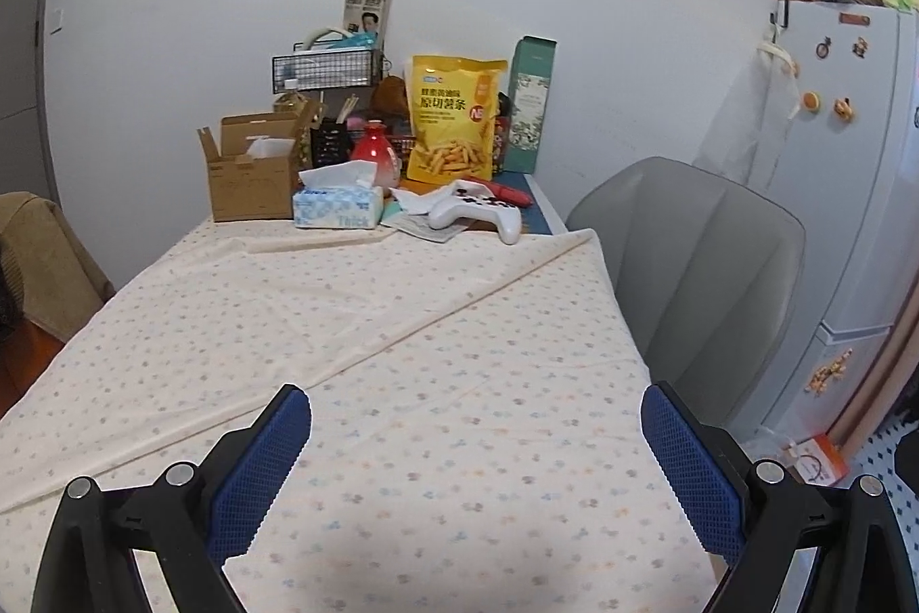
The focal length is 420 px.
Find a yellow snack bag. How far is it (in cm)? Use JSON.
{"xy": [453, 91], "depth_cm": 82.7}
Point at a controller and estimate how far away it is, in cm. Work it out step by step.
Pixel: (494, 210)
Opposite edges: (433, 206), (521, 225)
Size in pixels = √((521 − 433)² + (225 − 206)²) = 90 px
True size ≈ 14.9 cm
Distance = focal length × true size ÷ size in pixels = 420 × 14.9 ÷ 90 = 69.5 cm
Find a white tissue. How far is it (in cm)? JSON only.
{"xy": [355, 171], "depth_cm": 64.4}
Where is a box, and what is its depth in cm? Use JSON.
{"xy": [245, 186], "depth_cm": 63.3}
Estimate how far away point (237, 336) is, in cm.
40.3
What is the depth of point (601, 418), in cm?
35.8
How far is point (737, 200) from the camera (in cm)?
61.9
